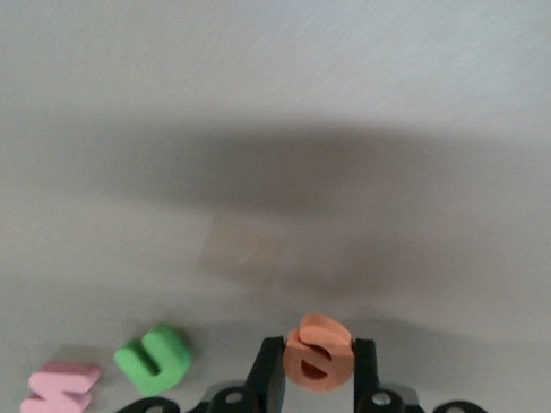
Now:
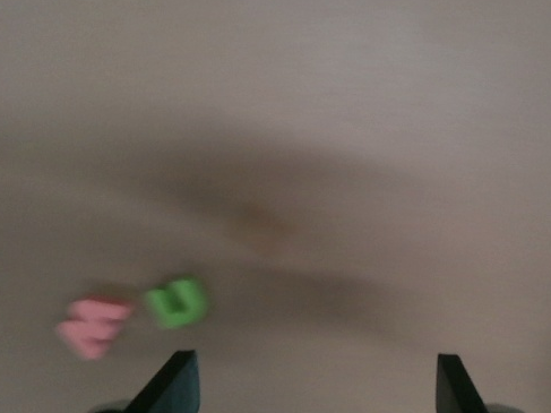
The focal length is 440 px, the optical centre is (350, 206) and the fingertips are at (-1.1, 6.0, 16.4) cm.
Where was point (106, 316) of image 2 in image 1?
[70, 389]
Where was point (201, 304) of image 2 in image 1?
[178, 362]
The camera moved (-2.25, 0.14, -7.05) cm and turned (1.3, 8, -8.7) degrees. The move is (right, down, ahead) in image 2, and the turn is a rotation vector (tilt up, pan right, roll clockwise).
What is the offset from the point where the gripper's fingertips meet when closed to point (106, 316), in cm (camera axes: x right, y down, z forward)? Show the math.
In image 1: (70, 389)
Lens distortion: small
Corrected for the turn = (70, 389) rotated by (-1.3, -8, 8.7) degrees = (-58, 367)
Disparity in x = -58 - 106 = -164 px
Pixels from centre = -58 - 350 = -408 px
Depth = (focal length × move right - pixels from centre × move ahead) / disparity = (440 × (-2.25) - (-408) × (-7.05)) / (-164) = (-990 - 2876.4) / (-164) = -3866.4 / (-164) = 23.6 cm
Right of the camera ≈ -13.2 cm
Down from the camera ≈ 6.0 cm
From the fingertips = (right, down, depth) - fingertips = (-13.2, 6.0, 23.6) - (-1.1, 6.0, 16.4) = (-12.1, 0.0, 7.2) cm
Would closing now pinch that exact spot? no
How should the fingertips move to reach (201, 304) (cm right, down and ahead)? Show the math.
In image 1: (178, 362)
Lens distortion: small
Corrected for the turn = (178, 362) rotated by (-1.3, -8, 8.7) degrees = (76, 350)
Disparity in x = 76 - 201 = -125 px
Pixels from centre = 76 - 350 = -274 px
Depth = (focal length × move right - pixels from centre × move ahead) / disparity = (440 × (-2.25) - (-274) × (-7.05)) / (-125) = (-990 - 1931.7) / (-125) = -2921.7 / (-125) = 23.4 cm
Right of the camera = (x - centre x) × depth / focal length = (201 - 350) × 23.4 / 440 = -7.9 cm
Down from the camera = (y - centre y) × depth / focal length = (304 - 206) × 23.4 / 440 = 5.2 cm
From the fingertips = (right, down, depth) - fingertips = (-7.9, 5.2, 23.4) - (-1.1, 6.0, 16.4) = (-6.8, -0.8, 7.0) cm
Would closing now pinch that exact spot? no
